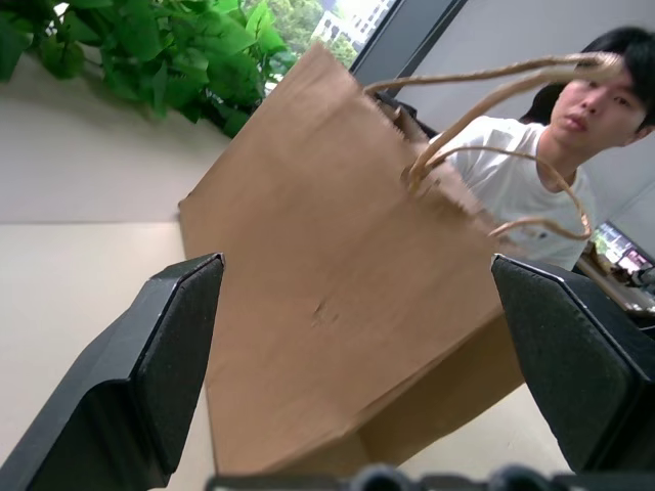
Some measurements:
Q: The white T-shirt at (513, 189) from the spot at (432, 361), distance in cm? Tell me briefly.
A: The distance separating the white T-shirt at (513, 189) and the spot at (432, 361) is roughly 84.7cm.
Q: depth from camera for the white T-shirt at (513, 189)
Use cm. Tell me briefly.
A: Measured from the camera, the white T-shirt at (513, 189) is 88.1cm away.
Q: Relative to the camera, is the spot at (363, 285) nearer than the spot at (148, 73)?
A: yes
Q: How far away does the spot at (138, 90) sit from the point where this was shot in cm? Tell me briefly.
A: Seen from the camera, the spot at (138, 90) lies at a depth of 35.3cm.
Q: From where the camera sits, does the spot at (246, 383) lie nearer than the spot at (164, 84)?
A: yes
